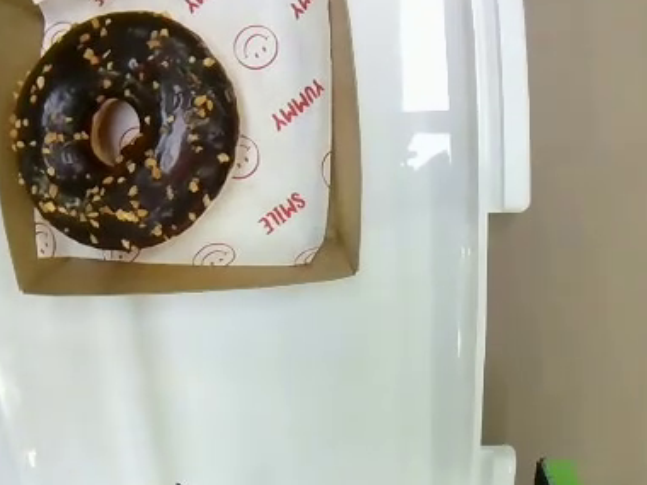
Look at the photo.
**Tell me how far into the scene point <629, 210> sits, measured from the camera. (Unit: metres) Just the number.**
0.239

**Tell me how far into the scene the shallow brown card boat located at <177, 274> sits, measured from the camera. (Unit: metres) Just the number.**
0.238

**Tell me how far into the scene point <215, 298> sits, measured from the camera. (Unit: metres) Just the number.**
0.257

**Tell me how far into the scene point <608, 251> sits, measured from the camera. (Unit: metres) Just the number.**
0.243

